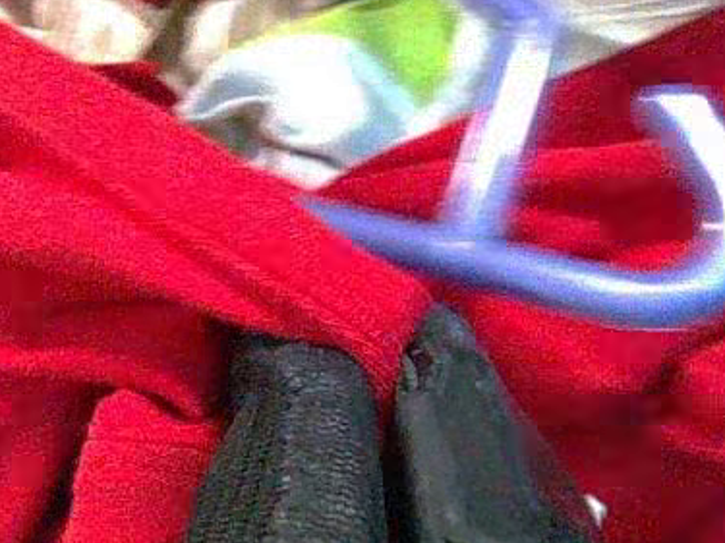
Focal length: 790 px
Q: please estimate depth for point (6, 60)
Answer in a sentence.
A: Point (6, 60) is at a depth of 9.8cm.
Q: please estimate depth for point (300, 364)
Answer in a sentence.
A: Point (300, 364) is at a depth of 7.2cm.
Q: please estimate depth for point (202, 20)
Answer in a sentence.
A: Point (202, 20) is at a depth of 28.3cm.
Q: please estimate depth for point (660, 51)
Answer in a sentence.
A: Point (660, 51) is at a depth of 17.4cm.
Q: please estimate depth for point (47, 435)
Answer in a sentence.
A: Point (47, 435) is at a depth of 10.2cm.
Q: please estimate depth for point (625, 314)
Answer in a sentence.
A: Point (625, 314) is at a depth of 8.4cm.
